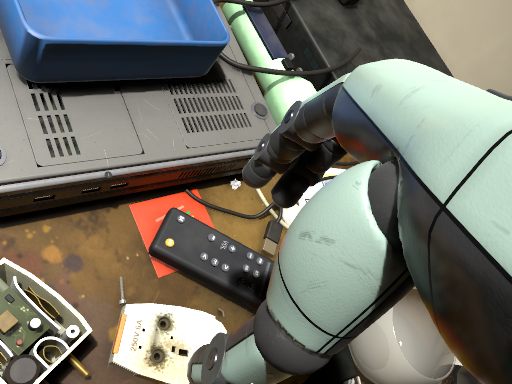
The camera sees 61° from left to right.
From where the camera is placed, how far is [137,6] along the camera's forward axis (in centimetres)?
36.1

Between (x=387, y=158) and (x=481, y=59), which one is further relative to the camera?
(x=481, y=59)

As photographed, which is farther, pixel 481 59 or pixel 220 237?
pixel 481 59

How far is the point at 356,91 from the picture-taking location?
0.393ft

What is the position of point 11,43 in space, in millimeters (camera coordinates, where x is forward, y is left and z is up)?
(270, 151, 92)

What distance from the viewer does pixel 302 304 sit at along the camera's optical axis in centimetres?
9.8

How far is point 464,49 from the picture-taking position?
2.332ft

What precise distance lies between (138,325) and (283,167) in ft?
0.521

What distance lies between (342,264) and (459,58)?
0.743 metres

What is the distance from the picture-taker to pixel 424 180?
0.075 metres

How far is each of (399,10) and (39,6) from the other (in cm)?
48.9

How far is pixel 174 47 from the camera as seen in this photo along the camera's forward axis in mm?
310

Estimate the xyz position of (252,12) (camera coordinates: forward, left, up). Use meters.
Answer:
(0.444, 0.004, 0.183)

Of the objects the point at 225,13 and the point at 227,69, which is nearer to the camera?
the point at 227,69

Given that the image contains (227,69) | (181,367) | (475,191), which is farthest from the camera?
(227,69)

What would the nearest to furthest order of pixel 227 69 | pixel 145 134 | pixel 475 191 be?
pixel 475 191
pixel 145 134
pixel 227 69

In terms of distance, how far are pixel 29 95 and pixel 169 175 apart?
107 millimetres

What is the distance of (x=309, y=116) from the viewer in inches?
6.31

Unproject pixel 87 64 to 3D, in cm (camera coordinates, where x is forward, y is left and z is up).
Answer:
(28.5, 11.0, 8.3)

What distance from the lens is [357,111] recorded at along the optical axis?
11.4 cm

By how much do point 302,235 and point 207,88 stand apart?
0.294 meters

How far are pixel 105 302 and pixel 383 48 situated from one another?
0.439 meters

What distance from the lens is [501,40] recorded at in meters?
0.668
